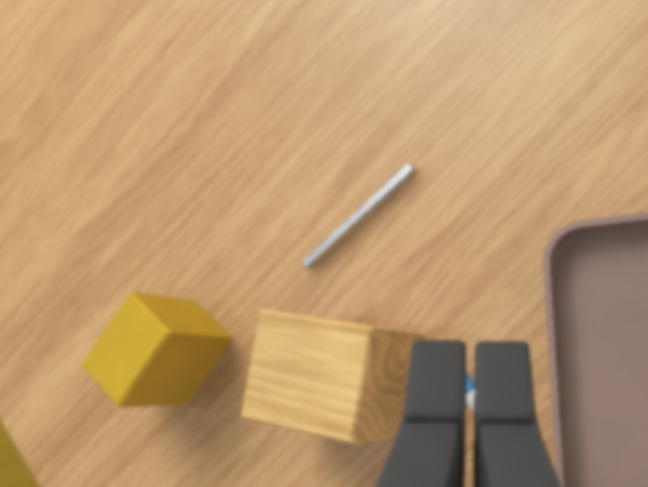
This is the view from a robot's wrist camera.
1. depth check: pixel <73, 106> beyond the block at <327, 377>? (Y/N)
Y
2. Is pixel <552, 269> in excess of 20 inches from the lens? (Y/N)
N
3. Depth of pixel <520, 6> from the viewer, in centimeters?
Approx. 35.3 centimeters
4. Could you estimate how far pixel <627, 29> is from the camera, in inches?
Approx. 12.8 inches
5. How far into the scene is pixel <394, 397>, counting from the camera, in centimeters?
Approx. 32.8 centimeters
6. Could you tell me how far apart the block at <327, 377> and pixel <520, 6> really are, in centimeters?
Approx. 18.7 centimeters
